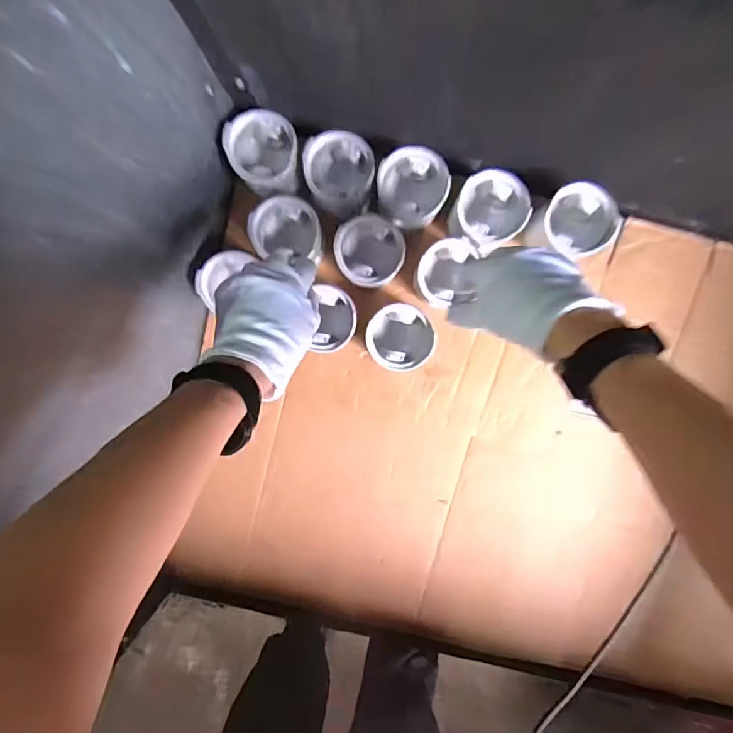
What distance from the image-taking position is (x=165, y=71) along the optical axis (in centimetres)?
42.7

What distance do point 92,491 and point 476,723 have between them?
3.627 feet

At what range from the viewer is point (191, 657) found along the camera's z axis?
0.949 m

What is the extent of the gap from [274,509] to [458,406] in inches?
12.39

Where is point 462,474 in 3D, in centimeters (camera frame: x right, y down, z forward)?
(14.4, 16.1, 69.6)

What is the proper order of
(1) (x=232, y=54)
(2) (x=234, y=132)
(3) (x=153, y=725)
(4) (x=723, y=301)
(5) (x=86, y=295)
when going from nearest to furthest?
1. (5) (x=86, y=295)
2. (1) (x=232, y=54)
3. (2) (x=234, y=132)
4. (4) (x=723, y=301)
5. (3) (x=153, y=725)

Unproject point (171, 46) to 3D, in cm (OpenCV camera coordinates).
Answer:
(-17.7, -29.0, 42.4)

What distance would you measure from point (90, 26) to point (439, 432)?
57.8cm

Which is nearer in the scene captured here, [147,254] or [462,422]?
[147,254]

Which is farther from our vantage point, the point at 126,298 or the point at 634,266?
the point at 634,266

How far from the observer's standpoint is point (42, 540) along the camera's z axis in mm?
207

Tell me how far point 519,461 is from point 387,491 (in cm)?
20.4

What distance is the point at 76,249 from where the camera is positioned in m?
0.386

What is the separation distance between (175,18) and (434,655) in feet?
2.871

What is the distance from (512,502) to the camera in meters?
0.716

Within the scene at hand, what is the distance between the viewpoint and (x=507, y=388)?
65.9 centimetres

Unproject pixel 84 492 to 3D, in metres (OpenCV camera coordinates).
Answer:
(-0.140, 0.063, 0.233)

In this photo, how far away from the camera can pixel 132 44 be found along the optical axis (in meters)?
0.375

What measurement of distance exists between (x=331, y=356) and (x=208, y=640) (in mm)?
698

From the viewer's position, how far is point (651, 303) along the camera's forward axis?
648 mm

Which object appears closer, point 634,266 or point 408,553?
point 634,266

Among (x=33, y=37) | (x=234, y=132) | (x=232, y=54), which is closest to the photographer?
(x=33, y=37)

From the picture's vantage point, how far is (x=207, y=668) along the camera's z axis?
0.952 metres
